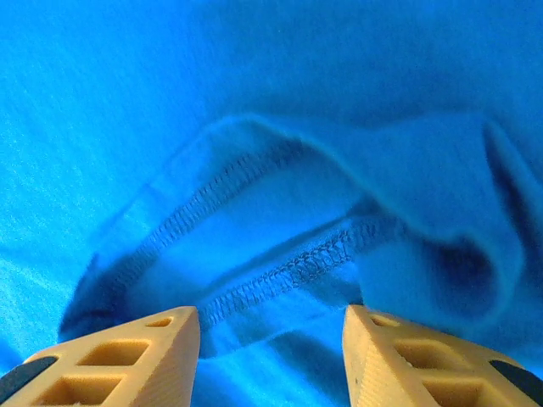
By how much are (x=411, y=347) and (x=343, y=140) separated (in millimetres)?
48

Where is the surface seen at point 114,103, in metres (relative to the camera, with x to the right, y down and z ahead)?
(-0.047, -0.030, 0.101)

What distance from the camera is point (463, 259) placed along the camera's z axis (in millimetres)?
79

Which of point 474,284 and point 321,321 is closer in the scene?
point 474,284

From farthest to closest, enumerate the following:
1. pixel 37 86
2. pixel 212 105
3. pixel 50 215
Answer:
1. pixel 50 215
2. pixel 37 86
3. pixel 212 105

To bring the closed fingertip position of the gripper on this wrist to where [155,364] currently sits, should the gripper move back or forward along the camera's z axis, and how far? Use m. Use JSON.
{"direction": "back", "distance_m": 0.031}

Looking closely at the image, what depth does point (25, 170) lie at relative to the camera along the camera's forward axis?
13.4 centimetres

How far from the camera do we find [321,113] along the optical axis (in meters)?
0.079

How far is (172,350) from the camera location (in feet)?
0.233

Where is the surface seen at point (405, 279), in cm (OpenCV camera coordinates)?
(3.5, 2.0, 8.5)

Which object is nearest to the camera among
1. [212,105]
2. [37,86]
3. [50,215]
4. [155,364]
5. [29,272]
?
[155,364]

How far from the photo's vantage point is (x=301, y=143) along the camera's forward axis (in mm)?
82

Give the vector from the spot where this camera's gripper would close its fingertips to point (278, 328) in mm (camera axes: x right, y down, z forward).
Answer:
(2, 8, 16)

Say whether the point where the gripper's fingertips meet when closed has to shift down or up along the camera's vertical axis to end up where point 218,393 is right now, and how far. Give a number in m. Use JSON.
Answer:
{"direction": "down", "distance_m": 0.051}

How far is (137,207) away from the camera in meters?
0.116

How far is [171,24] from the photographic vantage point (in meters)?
0.083

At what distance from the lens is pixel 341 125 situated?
7.8 cm

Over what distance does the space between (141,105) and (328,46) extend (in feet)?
0.187

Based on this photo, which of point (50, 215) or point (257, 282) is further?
point (50, 215)

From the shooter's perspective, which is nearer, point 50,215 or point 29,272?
point 50,215

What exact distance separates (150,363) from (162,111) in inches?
2.59

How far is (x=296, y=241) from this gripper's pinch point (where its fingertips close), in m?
0.024

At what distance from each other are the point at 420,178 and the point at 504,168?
0.016 meters

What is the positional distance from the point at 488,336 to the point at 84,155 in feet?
0.443

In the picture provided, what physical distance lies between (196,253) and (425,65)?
0.284ft

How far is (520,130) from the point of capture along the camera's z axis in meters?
0.065

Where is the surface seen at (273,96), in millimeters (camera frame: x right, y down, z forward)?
(1, -25, 80)
